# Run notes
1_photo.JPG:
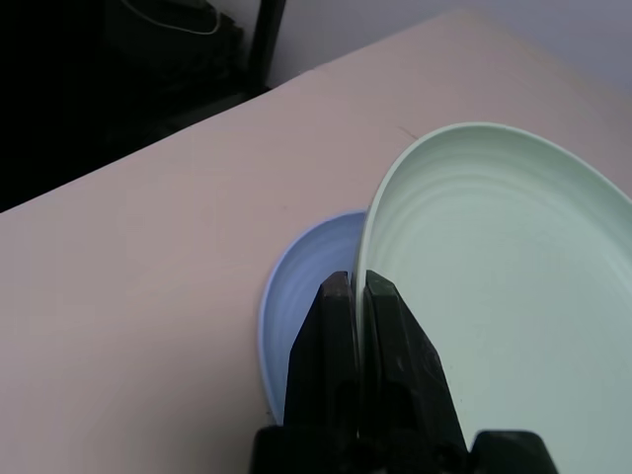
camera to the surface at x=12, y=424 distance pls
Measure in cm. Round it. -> 16 cm.
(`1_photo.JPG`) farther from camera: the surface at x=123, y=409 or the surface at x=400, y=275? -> The surface at x=123, y=409.
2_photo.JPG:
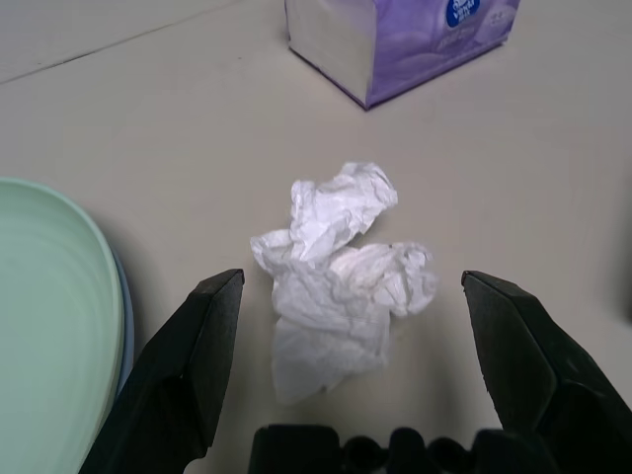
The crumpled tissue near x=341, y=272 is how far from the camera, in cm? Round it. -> 14 cm.
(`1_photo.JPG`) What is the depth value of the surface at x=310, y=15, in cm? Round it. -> 133 cm.
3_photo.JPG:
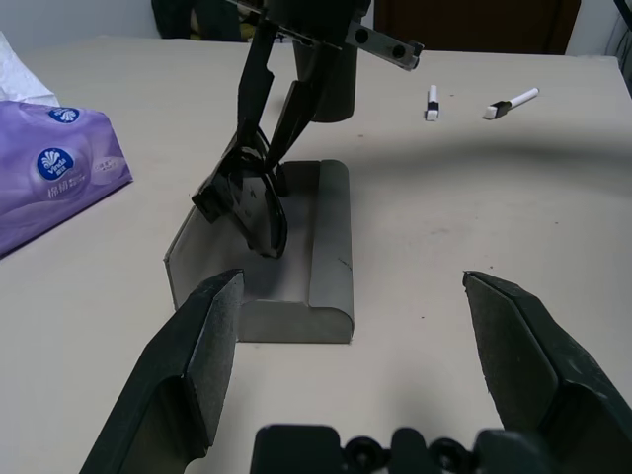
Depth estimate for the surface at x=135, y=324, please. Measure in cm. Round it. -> 21 cm.
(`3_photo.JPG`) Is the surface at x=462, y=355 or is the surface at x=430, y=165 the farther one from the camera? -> The surface at x=430, y=165.
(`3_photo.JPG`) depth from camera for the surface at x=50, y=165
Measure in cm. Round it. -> 27 cm.
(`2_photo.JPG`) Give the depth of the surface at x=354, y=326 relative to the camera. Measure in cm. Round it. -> 13 cm.
